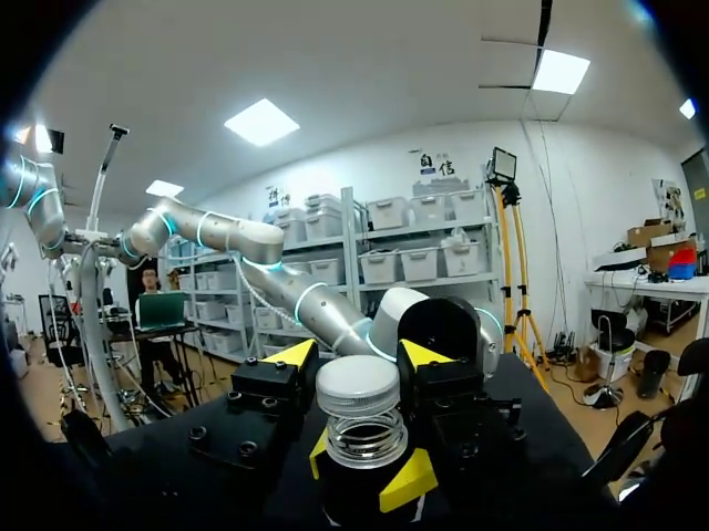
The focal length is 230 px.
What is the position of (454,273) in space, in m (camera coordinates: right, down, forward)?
(0.676, 0.064, 1.584)

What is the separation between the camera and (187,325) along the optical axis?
1.194m

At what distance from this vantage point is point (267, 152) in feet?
8.268

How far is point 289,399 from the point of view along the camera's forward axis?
7.1 cm

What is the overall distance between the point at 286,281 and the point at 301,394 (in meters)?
0.398

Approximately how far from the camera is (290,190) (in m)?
2.769

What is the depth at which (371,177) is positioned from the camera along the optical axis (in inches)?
93.62

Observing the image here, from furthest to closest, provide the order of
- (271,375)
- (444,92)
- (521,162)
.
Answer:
(521,162) > (444,92) > (271,375)

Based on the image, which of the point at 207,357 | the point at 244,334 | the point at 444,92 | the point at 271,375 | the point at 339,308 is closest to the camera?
the point at 271,375

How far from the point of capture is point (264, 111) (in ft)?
5.833

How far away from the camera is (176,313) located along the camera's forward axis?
114.9 cm

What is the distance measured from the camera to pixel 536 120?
5.407ft

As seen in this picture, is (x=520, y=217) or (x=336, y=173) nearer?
(x=520, y=217)

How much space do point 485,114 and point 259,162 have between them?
2.815 meters

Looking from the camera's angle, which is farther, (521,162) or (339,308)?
(521,162)

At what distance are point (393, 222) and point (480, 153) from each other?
1256 millimetres

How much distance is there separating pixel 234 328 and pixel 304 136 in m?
2.358

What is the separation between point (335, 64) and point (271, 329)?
7.969 ft

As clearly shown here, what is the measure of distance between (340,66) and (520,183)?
1916 mm

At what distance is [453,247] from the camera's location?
1.555 m

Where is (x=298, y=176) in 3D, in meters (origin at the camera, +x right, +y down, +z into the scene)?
(-0.784, -1.120, 2.739)

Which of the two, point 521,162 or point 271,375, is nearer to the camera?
point 271,375

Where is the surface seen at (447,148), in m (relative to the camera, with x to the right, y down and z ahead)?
(0.890, -1.197, 2.079)
